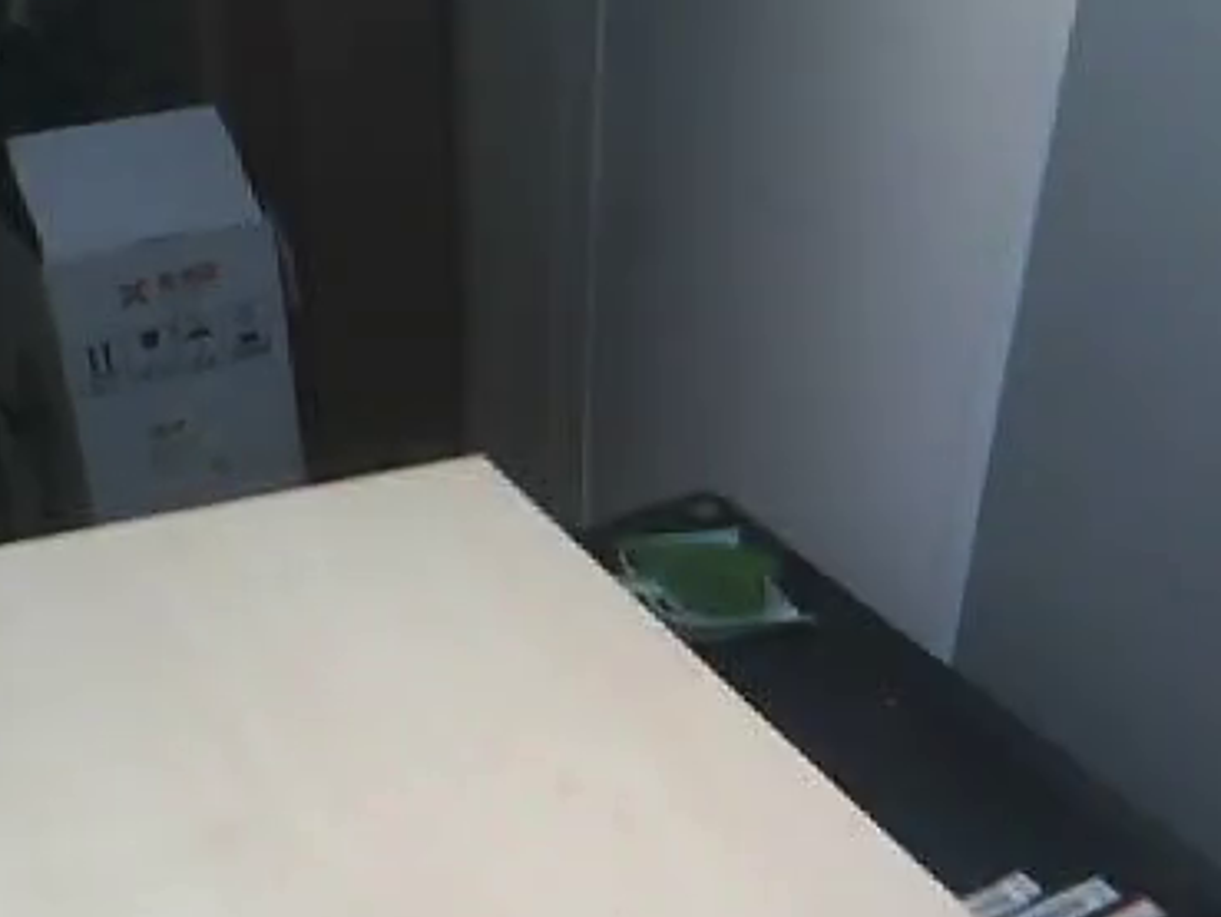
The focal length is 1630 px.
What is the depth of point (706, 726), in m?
0.679
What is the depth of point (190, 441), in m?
1.551
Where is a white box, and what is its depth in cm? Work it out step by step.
Position in the image: (160, 269)
Endpoints: (49, 332), (283, 287)
Span in pixels = √((283 − 49)² + (332 − 287)²) = 238 px
Actual span ≈ 21.5 cm
Depth = focal length × actual span / span in pixels = 1630 × 21.5 / 238 = 147.2 cm
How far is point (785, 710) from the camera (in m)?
1.005
